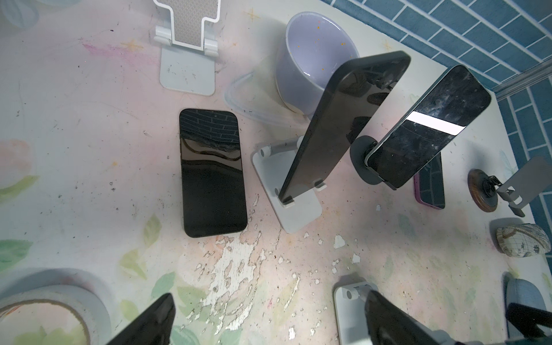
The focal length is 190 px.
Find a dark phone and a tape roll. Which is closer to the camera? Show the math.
Dark phone: pixel (363, 80), depth ≈ 11.7 cm
Tape roll: pixel (72, 297), depth ≈ 15.8 cm
Depths: 11.7 < 15.8
Closer to the camera: dark phone
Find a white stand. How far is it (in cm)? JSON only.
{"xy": [273, 159], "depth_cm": 26.6}
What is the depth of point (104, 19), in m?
0.242
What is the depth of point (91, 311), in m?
0.161
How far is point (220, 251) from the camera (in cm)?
22.5
